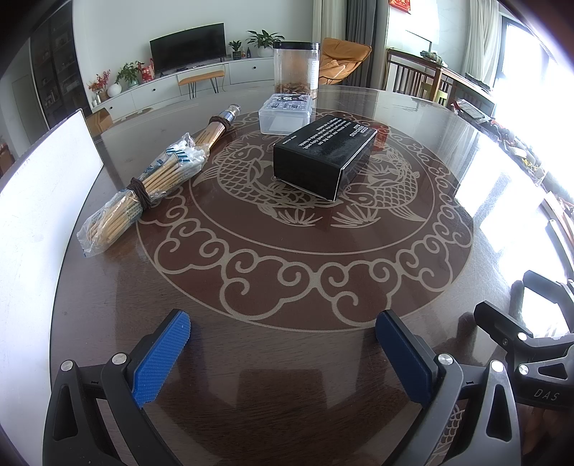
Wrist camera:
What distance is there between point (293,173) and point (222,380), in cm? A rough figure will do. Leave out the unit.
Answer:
15
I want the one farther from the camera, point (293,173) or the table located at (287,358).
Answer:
point (293,173)
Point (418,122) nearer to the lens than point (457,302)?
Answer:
No
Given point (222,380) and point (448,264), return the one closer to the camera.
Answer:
point (222,380)
